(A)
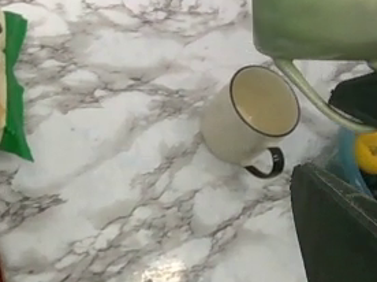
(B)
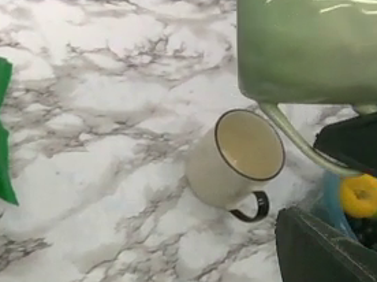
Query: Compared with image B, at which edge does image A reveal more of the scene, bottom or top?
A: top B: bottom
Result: B
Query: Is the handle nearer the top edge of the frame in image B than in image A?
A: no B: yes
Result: A
